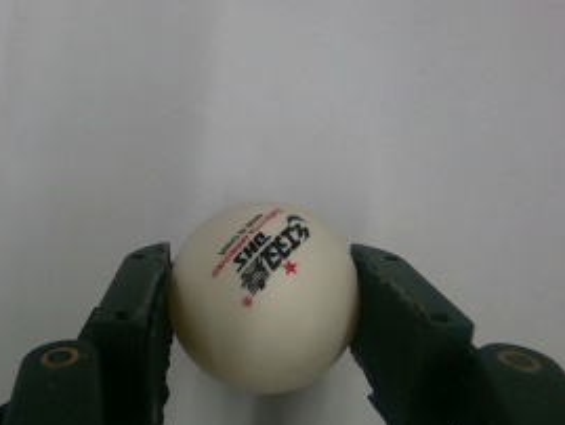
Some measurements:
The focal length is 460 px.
Operator: How much is the width of the white ping-pong ball?
Robot: 3.3 cm
Operator: Camera-to-white ping-pong ball range?
Robot: 7.1 cm
